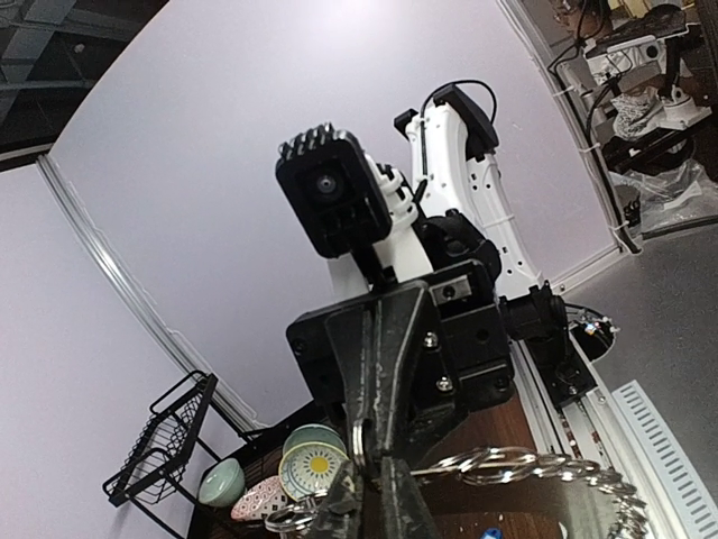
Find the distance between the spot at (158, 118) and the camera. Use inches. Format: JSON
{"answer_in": 25.8}
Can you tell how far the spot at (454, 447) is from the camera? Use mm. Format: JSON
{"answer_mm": 524}
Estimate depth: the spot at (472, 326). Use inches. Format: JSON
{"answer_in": 6.5}
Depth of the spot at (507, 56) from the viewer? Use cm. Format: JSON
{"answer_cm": 55.7}
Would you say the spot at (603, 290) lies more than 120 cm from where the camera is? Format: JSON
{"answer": false}
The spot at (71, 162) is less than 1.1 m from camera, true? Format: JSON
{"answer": true}
